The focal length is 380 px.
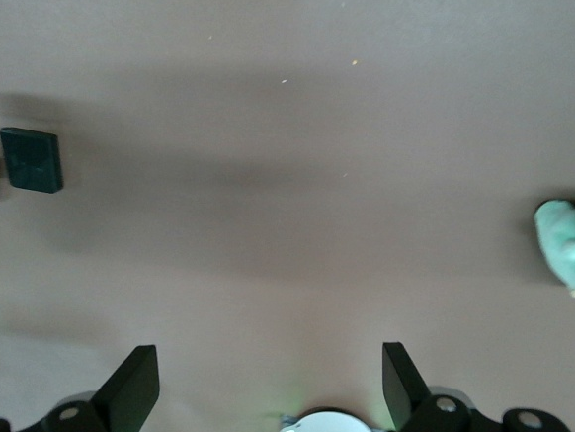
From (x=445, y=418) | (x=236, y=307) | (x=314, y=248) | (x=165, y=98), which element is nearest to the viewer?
(x=445, y=418)

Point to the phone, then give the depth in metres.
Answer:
(33, 161), 0.525 metres

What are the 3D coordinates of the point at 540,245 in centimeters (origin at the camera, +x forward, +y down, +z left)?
(48.6, 3.9, -33.0)

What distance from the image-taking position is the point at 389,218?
1.646 feet

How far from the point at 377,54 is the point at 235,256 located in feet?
1.078

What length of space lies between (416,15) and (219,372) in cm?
61.0

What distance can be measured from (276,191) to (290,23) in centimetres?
20.3

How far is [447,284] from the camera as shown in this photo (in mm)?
530

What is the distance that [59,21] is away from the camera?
1.496ft

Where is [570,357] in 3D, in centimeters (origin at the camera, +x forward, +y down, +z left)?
(55.2, 20.9, -41.8)

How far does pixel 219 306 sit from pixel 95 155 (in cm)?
28.6

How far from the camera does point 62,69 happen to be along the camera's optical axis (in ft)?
1.577

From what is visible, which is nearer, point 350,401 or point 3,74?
point 3,74

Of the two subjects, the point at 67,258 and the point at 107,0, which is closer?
the point at 107,0

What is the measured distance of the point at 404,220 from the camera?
0.500 metres

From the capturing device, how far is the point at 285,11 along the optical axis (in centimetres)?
41.6

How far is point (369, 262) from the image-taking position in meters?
0.533

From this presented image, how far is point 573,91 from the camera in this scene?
407 mm
